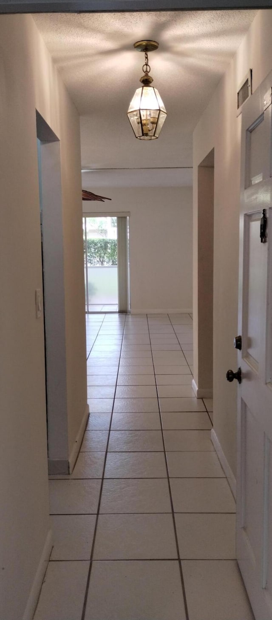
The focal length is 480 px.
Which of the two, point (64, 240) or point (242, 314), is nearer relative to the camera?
point (242, 314)

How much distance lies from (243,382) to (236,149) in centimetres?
131

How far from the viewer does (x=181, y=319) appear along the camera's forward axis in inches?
340

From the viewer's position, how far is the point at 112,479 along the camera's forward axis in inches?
113

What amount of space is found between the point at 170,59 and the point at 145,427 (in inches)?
99.6

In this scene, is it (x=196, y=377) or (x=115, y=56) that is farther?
(x=196, y=377)

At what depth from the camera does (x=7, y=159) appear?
5.29ft

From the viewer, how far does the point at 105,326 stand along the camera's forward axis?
826cm

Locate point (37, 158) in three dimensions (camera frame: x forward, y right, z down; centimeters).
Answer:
(212, -44, -67)

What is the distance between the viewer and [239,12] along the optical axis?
2049 millimetres

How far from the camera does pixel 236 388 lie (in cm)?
266

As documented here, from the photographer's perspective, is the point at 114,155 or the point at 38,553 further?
the point at 114,155

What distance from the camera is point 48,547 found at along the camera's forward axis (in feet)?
7.14

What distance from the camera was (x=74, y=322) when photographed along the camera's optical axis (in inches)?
131

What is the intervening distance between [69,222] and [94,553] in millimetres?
1978

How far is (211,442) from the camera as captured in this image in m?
3.40

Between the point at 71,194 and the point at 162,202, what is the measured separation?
6.06 meters

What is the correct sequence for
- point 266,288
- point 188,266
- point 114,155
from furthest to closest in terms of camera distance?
point 188,266 → point 114,155 → point 266,288

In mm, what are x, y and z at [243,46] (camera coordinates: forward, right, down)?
(2340, 528, -1295)

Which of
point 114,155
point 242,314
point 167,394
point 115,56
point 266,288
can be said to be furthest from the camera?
point 114,155

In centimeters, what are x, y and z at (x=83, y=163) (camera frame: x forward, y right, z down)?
(607, -68, -186)

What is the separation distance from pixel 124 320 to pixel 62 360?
584cm

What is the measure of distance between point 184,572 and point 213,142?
263cm
